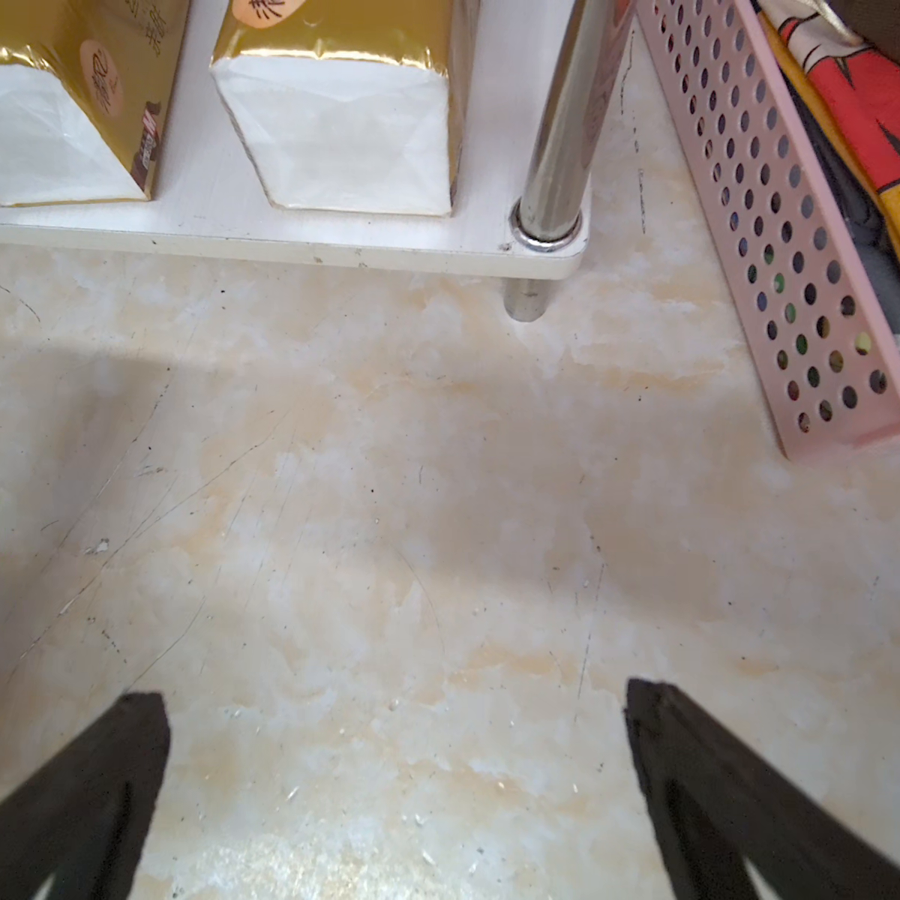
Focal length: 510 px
Before grasping the pink perforated plastic basket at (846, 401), what lateral and vertical alignment move is needed in centimeters?
Answer:
18 right; 1 up
After a 24 cm push forward along its pointing axis, is the end effector still shy of the pink perforated plastic basket? Reply YES or NO.
Answer:
NO
